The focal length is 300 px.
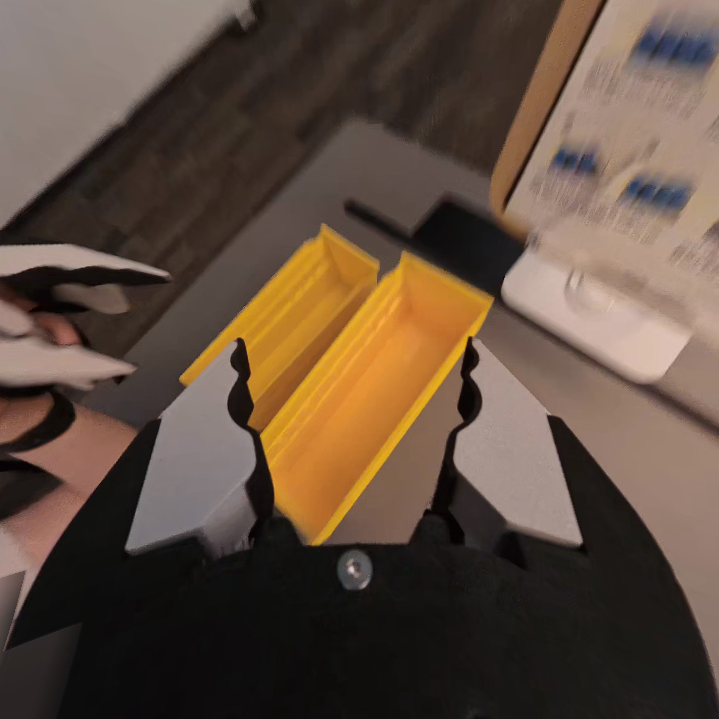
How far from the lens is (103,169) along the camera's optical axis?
6.295 ft

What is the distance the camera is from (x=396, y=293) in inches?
13.81

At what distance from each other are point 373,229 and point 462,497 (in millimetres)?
523

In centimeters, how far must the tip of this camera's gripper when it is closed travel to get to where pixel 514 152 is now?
27.8

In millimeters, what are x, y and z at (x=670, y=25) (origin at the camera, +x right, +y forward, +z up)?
(197, 192, 212)

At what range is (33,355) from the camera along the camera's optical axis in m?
0.16

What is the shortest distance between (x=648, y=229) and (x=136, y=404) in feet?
2.29

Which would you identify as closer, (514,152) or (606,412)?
(514,152)

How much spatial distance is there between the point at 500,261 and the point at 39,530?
0.71m

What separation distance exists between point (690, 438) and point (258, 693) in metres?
0.52

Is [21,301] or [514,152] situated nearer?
[21,301]

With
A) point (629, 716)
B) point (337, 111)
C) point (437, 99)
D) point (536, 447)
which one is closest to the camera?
point (629, 716)

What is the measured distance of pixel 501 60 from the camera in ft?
5.03

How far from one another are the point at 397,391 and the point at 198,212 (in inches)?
69.89

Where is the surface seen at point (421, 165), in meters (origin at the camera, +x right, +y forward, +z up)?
(0.111, 0.541, 0.347)

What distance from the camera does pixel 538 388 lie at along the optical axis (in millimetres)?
404

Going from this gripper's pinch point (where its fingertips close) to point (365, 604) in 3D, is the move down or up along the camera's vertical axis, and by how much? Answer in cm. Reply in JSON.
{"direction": "down", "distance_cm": 5.1}

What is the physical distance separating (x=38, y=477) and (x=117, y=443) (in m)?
1.61

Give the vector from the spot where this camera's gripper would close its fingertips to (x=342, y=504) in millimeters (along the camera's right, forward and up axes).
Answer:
(-14, 136, -152)

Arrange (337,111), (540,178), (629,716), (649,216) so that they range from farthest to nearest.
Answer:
(337,111), (540,178), (649,216), (629,716)

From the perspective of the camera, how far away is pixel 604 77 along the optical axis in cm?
22.3

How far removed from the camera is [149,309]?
1527 mm

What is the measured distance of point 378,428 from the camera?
0.40 m

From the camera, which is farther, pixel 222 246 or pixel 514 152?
pixel 222 246

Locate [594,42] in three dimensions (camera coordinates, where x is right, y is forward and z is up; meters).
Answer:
(0.167, 0.214, 0.225)

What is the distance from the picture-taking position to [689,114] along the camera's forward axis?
208 millimetres

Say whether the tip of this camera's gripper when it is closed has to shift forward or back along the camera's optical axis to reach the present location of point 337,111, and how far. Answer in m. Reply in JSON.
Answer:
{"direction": "forward", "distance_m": 1.510}
